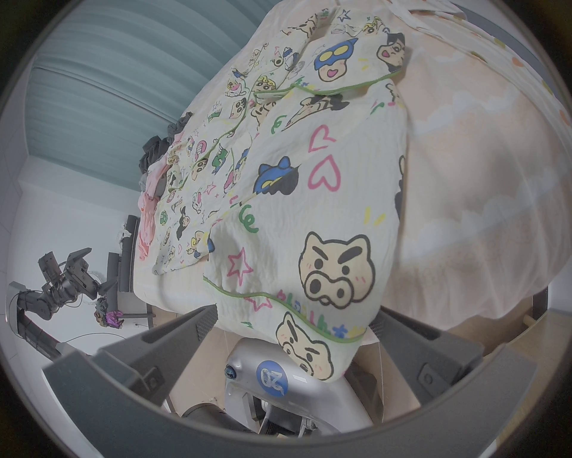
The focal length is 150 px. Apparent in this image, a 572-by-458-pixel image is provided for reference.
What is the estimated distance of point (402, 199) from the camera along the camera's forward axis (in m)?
0.075

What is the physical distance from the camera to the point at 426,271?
6.4cm

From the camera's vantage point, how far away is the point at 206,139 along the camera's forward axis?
0.879 feet

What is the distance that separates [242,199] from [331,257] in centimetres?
8.7

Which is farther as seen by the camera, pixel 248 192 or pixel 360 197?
pixel 248 192

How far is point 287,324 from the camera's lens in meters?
0.099

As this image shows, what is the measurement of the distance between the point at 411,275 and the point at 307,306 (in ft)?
0.208

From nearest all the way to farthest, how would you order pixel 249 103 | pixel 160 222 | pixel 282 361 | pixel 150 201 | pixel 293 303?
pixel 293 303 < pixel 249 103 < pixel 282 361 < pixel 160 222 < pixel 150 201

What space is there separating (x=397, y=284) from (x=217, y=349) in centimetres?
114.0

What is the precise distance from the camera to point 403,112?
0.067 metres

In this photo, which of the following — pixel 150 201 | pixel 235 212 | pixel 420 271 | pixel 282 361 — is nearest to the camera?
pixel 420 271

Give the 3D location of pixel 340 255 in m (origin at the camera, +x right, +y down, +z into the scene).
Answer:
(0.030, 0.014, 0.082)

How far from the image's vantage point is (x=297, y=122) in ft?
0.355

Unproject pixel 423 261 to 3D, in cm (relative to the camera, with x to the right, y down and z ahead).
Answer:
(7.5, 1.7, 6.6)

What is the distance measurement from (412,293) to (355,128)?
0.338ft

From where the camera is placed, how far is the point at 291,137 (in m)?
0.108

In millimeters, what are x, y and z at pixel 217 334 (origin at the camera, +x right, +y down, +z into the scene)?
(-431, 663, 807)

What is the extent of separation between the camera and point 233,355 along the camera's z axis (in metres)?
0.352

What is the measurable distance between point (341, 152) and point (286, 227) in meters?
0.062

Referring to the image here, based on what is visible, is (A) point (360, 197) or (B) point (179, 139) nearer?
(A) point (360, 197)

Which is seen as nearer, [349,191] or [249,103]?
[349,191]

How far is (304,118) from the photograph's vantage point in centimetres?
10.5

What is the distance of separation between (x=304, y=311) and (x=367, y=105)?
0.140m
